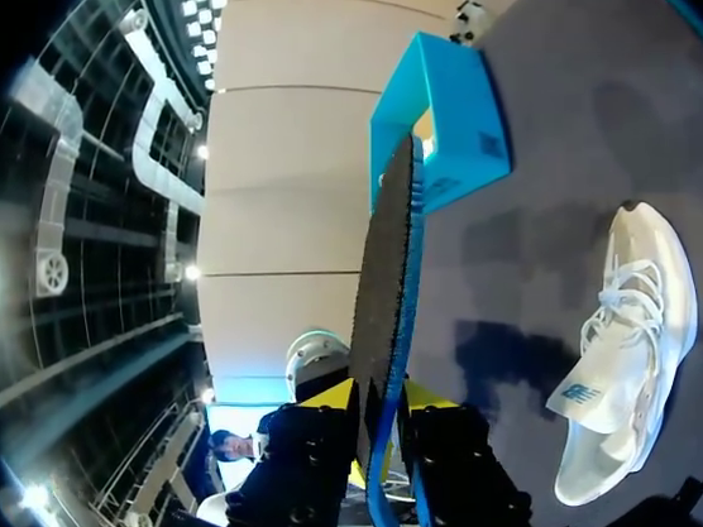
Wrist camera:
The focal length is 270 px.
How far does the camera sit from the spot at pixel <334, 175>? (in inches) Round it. 75 inches.
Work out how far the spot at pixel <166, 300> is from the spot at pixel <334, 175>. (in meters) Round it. 6.05 meters.
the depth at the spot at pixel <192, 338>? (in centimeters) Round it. 573 centimeters.
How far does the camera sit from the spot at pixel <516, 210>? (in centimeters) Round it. 35 centimeters.
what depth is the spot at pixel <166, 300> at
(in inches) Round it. 218 inches.
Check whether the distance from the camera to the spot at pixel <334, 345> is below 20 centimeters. Nope.
